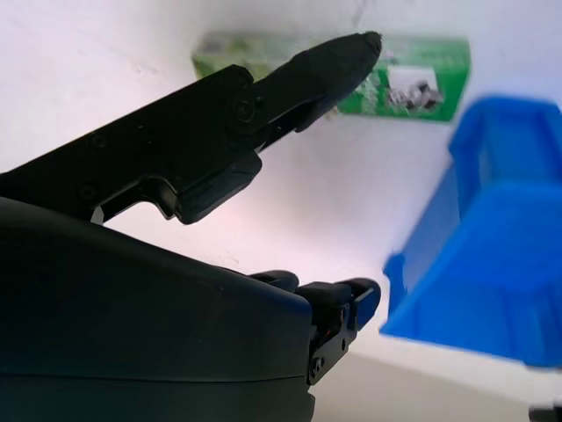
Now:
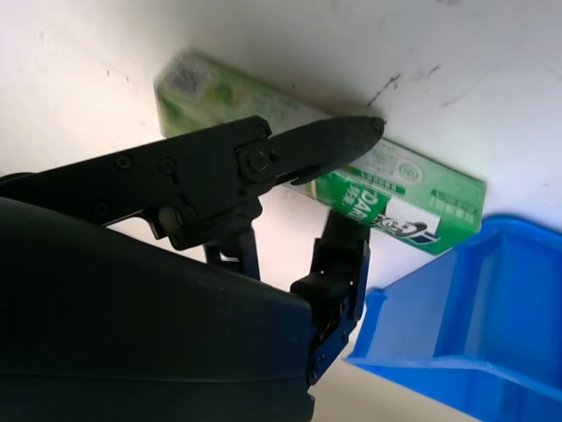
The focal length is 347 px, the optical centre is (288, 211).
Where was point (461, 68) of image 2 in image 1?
out of view
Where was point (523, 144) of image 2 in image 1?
[461, 24]
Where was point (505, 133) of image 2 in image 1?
[446, 17]
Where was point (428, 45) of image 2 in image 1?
out of view
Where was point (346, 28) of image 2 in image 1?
out of view
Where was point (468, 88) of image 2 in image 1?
out of view
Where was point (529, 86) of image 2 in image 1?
out of view
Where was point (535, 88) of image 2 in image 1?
out of view
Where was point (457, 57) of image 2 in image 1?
out of view
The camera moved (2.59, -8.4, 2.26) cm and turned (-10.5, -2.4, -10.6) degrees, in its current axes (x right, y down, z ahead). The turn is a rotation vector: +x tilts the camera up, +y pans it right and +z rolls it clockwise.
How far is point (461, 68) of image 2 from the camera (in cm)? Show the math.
Same point in image 1: out of view, so can't triangulate
Estimated depth ≈ 11.8 cm
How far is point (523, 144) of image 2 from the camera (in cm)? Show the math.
Same point in image 1: (461, 24)
Lens distortion: small
With the camera's turn undone = (461, 24) rotated by (10.5, 2.4, 10.6) degrees = (545, -30)
Disparity in y = -30 - 144 = -174 px
Pixels from centre = -30 - 211 = -241 px
Depth = (focal length * move down - pixels from centre * move ahead) / disparity = (347 * (-8.4) - (-241) * 2.26) / (-174) = (-2914.8 - (-544.66)) / (-174) = -2370.14 / (-174) = 13.6 cm
